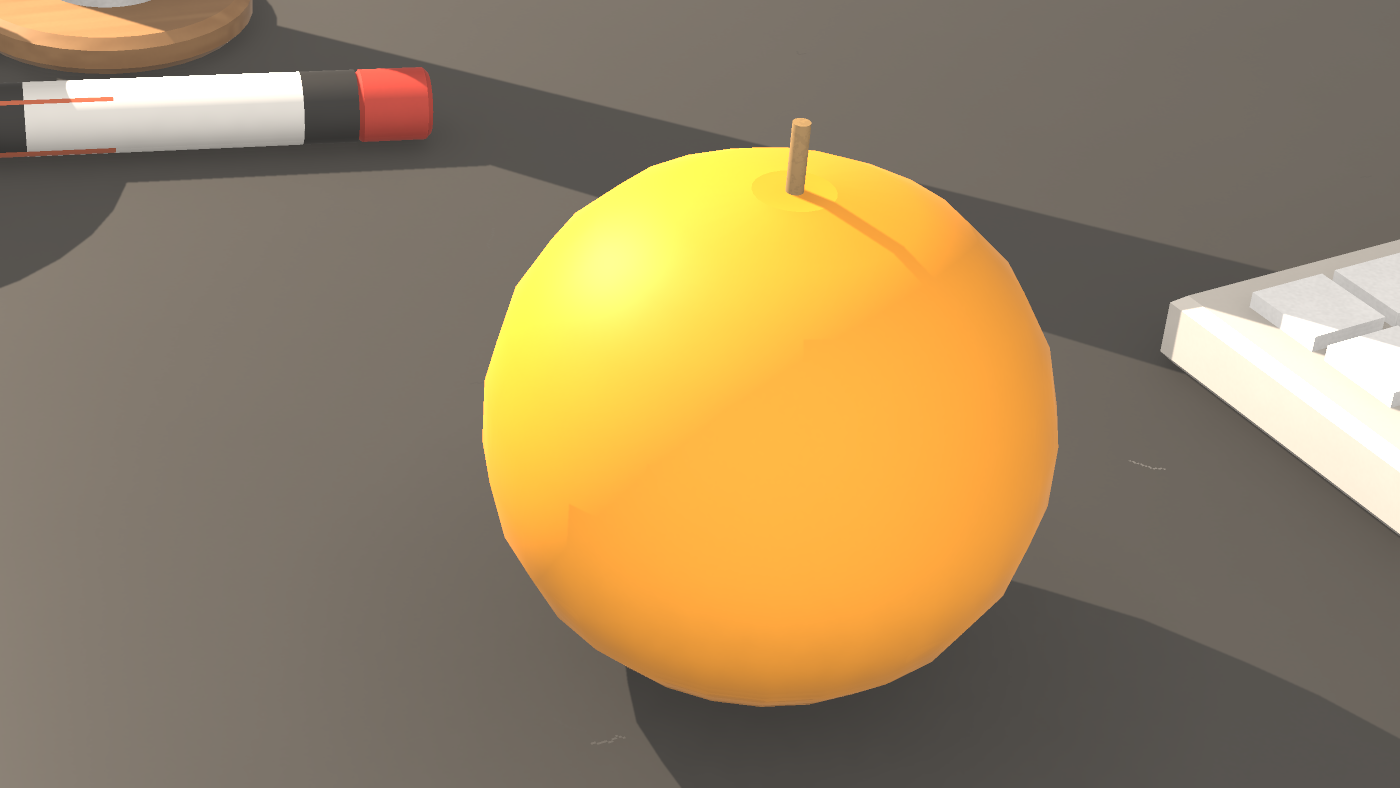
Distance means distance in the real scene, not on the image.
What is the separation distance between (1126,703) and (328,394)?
0.465ft

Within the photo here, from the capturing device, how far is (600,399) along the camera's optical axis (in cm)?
33.6

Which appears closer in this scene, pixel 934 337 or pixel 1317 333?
pixel 934 337

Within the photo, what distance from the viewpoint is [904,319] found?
0.34 metres

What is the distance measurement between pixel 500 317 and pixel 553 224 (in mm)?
35

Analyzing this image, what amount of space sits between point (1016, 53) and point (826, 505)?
0.26 m

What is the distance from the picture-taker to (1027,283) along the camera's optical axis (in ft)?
1.58

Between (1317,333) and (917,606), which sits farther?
(1317,333)

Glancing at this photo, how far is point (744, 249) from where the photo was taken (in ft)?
1.11

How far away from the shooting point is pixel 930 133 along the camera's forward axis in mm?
532

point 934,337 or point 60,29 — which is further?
point 60,29

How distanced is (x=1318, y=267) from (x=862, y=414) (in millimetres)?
166

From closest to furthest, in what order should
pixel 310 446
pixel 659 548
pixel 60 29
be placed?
pixel 659 548 < pixel 310 446 < pixel 60 29

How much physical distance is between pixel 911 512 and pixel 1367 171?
23.3 cm

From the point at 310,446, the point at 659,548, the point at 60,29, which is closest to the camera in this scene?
the point at 659,548

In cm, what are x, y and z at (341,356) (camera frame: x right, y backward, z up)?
(-6.1, -44.4, 0.6)

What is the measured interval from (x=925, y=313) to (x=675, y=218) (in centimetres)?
3.5

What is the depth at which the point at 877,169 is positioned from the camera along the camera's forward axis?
0.36 m

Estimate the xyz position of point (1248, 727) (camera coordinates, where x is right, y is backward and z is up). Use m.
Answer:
(0.079, -0.378, -0.048)

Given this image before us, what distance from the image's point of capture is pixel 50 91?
1.602 feet

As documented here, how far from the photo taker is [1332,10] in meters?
0.60

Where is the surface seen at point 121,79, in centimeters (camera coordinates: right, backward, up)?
(-10.9, -49.4, 5.9)

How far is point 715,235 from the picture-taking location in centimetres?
34.1
